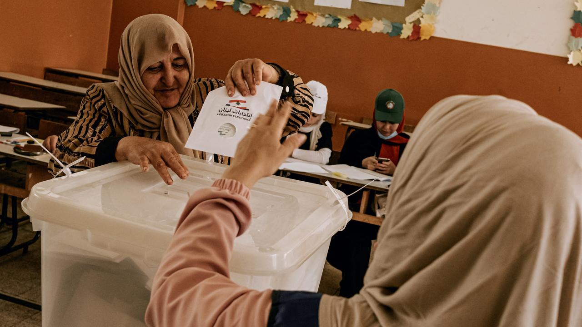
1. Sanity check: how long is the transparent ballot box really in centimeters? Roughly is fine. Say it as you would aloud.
Fifty-five centimetres
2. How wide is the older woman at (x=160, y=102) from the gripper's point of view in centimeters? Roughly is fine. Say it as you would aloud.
Forty-one centimetres
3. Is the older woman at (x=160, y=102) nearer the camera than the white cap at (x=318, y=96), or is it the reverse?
The older woman
